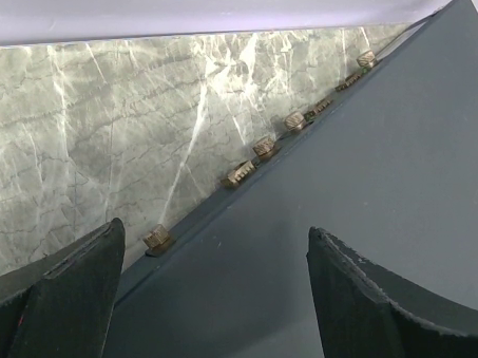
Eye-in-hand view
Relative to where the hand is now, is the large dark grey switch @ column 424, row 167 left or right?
right
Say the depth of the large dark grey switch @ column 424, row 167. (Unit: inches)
~8.5 inches
